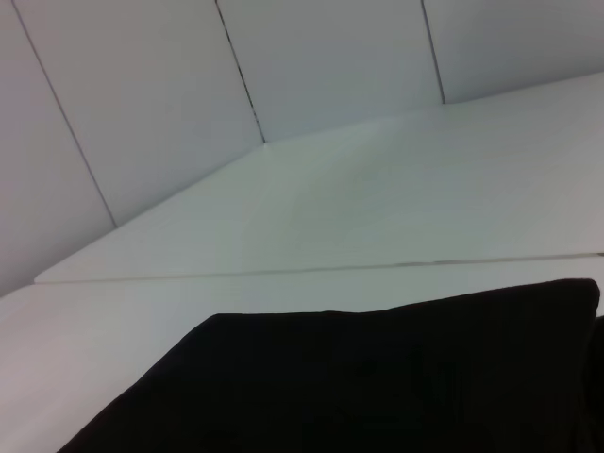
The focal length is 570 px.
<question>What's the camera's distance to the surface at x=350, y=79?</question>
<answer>105.1 cm</answer>
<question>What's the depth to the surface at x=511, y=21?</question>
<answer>86.6 cm</answer>
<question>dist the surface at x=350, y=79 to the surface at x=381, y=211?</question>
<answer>53.1 cm</answer>
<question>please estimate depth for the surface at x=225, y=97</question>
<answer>114.4 cm</answer>
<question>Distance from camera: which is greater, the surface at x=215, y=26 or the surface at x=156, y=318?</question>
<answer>The surface at x=215, y=26</answer>
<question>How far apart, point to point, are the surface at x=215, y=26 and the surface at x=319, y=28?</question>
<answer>22.5 cm</answer>
